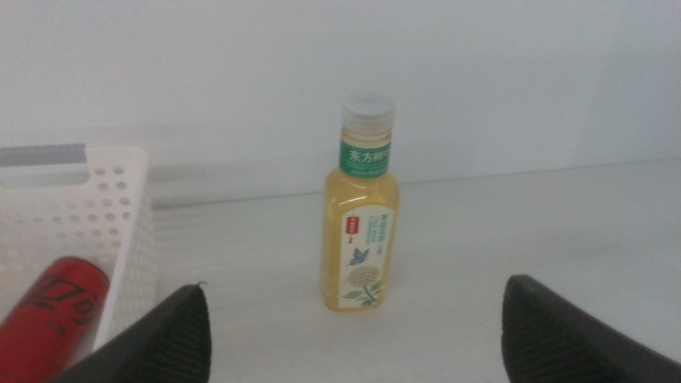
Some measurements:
From where the fingers are now, what move reaches the slim red can? Give all three directions.
A) right by 0.22 m; up by 0.14 m; forward by 0.19 m B) left by 0.22 m; up by 0.14 m; forward by 0.19 m C) left by 0.22 m; down by 0.14 m; forward by 0.19 m D) right by 0.22 m; down by 0.14 m; forward by 0.19 m
Answer: C
What is the Euclidean distance from the gripper fingertips to the white perforated plastic dustbin?
A) 0.39 m B) 0.65 m
Answer: A
Is the bottle @ (363,187) on the gripper's line, within 0.05 m?
A) Yes B) No
Answer: B
How far is the bottle @ (363,187) beyond where the jaws currently end, along the gripper axis?
A) 0.16 m B) 0.26 m C) 0.43 m
Answer: B
